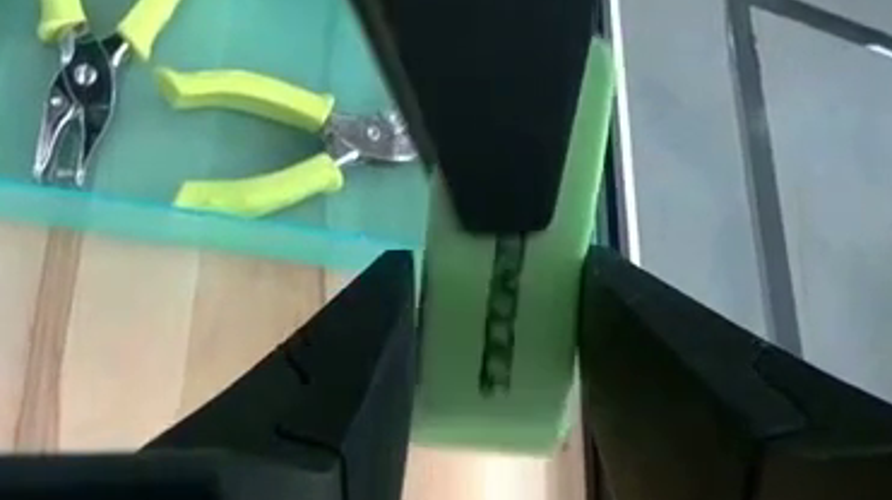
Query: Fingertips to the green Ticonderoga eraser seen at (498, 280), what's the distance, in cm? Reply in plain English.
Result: The gap between the jaw tips and the green Ticonderoga eraser seen at (498, 280) is about 0.9 centimeters.
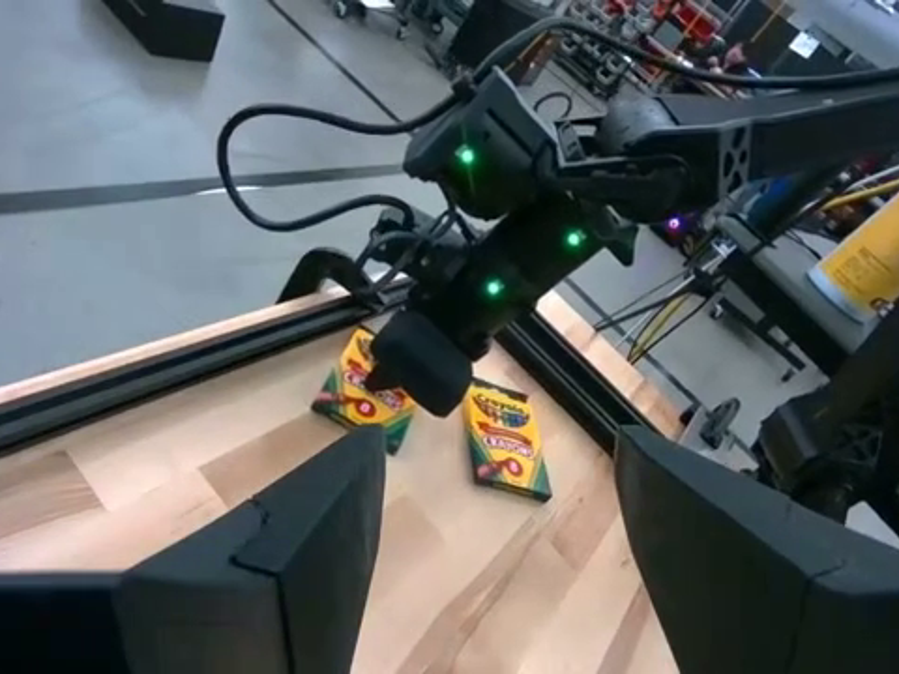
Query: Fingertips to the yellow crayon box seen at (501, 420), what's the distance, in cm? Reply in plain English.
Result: The gap between the jaw tips and the yellow crayon box seen at (501, 420) is about 41.8 centimeters.
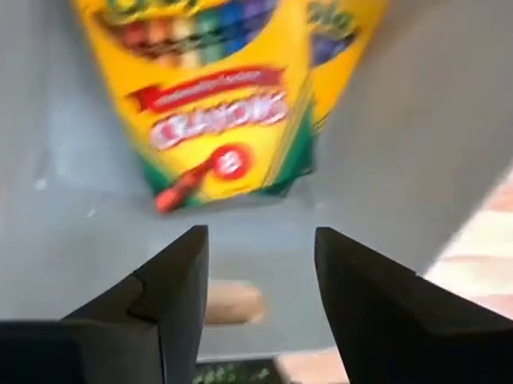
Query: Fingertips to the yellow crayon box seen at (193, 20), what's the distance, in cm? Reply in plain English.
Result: The gap between the jaw tips and the yellow crayon box seen at (193, 20) is about 7.3 centimeters.
